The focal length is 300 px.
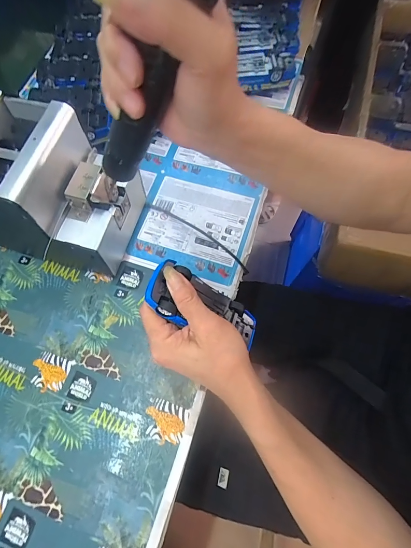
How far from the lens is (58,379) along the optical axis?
32.3 cm

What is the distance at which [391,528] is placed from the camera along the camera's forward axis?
0.280 m

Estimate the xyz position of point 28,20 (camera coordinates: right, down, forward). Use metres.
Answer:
(-0.470, -0.663, 0.747)

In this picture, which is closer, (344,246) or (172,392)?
(172,392)

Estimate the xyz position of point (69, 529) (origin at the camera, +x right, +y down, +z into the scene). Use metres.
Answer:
(-0.132, 0.246, 0.270)

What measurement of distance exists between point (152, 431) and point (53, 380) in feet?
0.416

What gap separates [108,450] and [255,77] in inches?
21.18

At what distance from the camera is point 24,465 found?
288 millimetres

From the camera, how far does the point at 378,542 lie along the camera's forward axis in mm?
262

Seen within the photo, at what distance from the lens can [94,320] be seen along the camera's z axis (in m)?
0.351

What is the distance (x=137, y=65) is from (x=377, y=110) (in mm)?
581

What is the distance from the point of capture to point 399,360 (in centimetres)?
43.4

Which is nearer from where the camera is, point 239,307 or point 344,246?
point 239,307

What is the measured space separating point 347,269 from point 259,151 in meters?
0.317

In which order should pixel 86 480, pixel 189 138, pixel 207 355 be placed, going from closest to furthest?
pixel 189 138, pixel 207 355, pixel 86 480

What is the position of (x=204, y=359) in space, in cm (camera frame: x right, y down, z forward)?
(-0.3, 7.4, 25.9)

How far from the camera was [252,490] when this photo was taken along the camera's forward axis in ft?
1.452

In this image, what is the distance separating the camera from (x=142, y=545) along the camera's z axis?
0.887 ft

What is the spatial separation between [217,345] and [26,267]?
286 mm

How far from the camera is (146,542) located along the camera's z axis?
0.892 ft

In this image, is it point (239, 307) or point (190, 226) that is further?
point (190, 226)

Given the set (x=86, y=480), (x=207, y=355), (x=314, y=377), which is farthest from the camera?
(x=314, y=377)

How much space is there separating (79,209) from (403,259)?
1.452 feet
